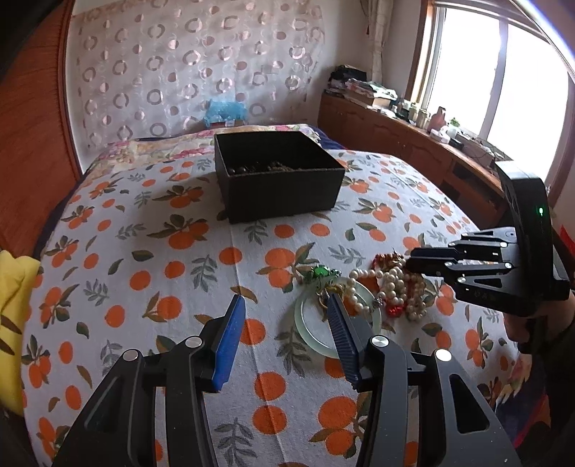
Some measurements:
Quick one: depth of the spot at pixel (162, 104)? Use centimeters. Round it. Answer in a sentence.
From the viewpoint of this photo, the spot at pixel (162, 104) is 140cm away.

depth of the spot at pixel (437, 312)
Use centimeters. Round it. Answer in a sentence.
The estimated depth of the spot at pixel (437, 312) from the camera is 18cm.

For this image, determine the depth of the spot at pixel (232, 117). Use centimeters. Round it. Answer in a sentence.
The spot at pixel (232, 117) lies at roughly 167cm from the camera.

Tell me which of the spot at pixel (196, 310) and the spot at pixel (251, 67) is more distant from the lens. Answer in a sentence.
Looking at the spot at pixel (196, 310) and the spot at pixel (251, 67), the one further back is the spot at pixel (251, 67).

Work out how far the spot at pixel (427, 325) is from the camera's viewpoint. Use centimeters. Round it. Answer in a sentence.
The z-distance from the camera to the spot at pixel (427, 325) is 17cm.

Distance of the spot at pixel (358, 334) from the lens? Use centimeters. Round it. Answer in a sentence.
From the look of it, the spot at pixel (358, 334) is 8cm from the camera.

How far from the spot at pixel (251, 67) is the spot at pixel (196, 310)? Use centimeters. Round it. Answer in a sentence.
The straight-line distance between the spot at pixel (196, 310) and the spot at pixel (251, 67) is 211cm.

